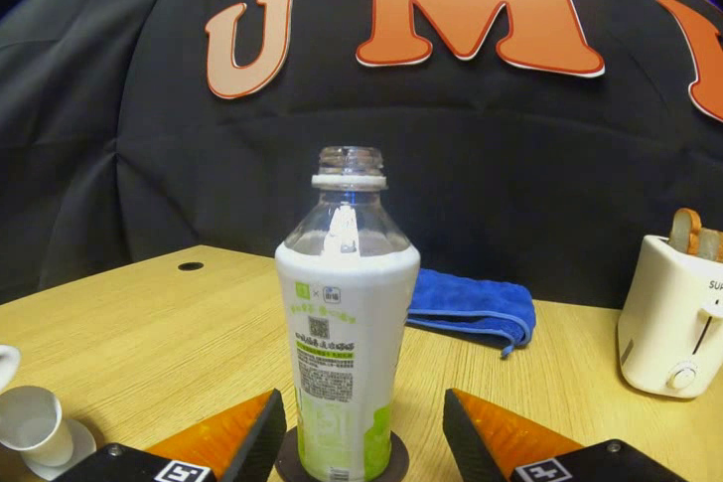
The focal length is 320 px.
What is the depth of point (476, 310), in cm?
32.9
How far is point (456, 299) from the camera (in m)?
0.368
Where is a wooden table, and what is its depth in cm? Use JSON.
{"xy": [159, 331], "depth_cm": 32.1}
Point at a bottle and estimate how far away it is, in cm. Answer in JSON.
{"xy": [346, 312], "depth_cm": 10.3}
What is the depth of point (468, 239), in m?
0.423
